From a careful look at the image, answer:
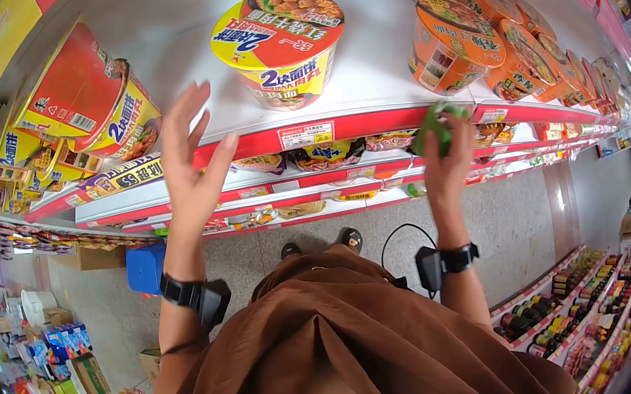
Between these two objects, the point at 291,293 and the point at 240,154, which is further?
the point at 240,154

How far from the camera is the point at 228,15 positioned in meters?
0.202

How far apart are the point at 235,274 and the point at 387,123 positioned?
1209mm

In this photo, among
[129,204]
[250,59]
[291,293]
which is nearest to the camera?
[291,293]

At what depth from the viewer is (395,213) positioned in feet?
4.324

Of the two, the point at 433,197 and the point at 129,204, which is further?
the point at 129,204

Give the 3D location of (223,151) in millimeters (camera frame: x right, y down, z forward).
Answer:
(-88, -44, 217)

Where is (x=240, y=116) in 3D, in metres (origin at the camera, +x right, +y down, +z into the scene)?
(-0.099, -0.106, 0.294)

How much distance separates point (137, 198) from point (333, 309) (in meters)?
0.791

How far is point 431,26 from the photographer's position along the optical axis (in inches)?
7.95

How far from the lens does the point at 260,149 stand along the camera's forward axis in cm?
30.6

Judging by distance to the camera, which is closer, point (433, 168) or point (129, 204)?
point (433, 168)

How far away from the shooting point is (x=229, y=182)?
57.4 centimetres

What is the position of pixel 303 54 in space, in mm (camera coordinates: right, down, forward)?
(-10, -128, 188)

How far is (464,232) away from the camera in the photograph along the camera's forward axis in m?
0.296

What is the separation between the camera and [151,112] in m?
0.259

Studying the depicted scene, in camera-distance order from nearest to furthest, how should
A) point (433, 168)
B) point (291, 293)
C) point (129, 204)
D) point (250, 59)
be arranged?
point (291, 293), point (250, 59), point (433, 168), point (129, 204)

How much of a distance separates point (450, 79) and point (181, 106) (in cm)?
32.5

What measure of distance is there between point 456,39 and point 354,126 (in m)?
0.182

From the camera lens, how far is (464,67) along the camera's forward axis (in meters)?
0.217

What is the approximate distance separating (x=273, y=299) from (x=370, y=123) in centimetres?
25.3

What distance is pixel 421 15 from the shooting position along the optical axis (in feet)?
0.669

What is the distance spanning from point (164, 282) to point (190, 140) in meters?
0.178
